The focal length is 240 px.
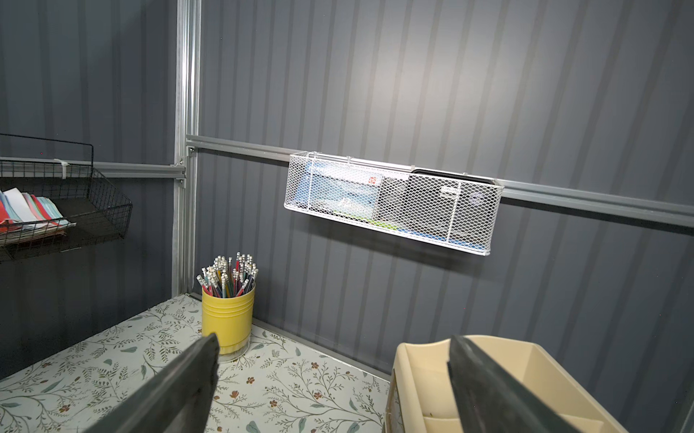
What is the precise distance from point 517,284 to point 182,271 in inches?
35.26

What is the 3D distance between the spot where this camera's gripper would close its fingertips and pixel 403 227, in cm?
37.2

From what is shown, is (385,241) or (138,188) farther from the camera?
(138,188)

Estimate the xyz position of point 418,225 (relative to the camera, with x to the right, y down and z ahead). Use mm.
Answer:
(146, 21, 435)

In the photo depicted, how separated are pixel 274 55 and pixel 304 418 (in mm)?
741

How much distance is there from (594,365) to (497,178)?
37.4cm

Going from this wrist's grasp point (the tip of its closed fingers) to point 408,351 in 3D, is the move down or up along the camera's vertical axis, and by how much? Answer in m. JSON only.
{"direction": "down", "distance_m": 0.108}

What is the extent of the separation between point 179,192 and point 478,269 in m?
0.810

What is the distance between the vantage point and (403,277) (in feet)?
1.861

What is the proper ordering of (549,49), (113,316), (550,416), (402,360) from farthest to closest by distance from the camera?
1. (113,316)
2. (549,49)
3. (402,360)
4. (550,416)

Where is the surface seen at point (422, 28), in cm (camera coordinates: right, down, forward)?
(17.0, -33.7, 47.7)

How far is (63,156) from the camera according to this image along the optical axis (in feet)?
1.571

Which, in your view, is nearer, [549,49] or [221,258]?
[549,49]

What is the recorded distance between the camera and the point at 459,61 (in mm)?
462

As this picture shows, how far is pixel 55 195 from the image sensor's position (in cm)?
46.9

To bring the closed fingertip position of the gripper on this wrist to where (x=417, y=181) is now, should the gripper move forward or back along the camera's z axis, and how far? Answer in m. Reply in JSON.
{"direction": "forward", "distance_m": 0.335}

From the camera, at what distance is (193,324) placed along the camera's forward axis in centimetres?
66.6

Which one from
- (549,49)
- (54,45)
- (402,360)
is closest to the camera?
(402,360)

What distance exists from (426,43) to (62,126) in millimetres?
731

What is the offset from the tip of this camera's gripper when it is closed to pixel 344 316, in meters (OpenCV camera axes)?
(0.019, 0.201, 0.536)

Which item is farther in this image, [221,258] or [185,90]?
[185,90]

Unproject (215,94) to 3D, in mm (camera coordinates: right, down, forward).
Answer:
(-329, -301, 663)

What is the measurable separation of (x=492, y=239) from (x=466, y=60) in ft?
1.083

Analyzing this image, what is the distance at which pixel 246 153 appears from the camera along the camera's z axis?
0.643 m

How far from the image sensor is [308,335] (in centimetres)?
67.8

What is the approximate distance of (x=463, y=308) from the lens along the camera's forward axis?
0.527 m

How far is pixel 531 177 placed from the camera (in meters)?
0.449
